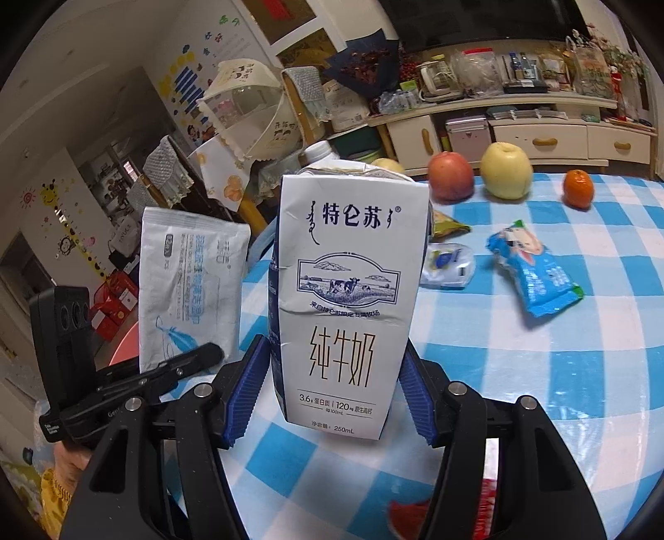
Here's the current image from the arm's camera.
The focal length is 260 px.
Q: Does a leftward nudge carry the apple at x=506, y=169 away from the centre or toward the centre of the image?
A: toward the centre
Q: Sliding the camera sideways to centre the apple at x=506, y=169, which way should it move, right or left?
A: right
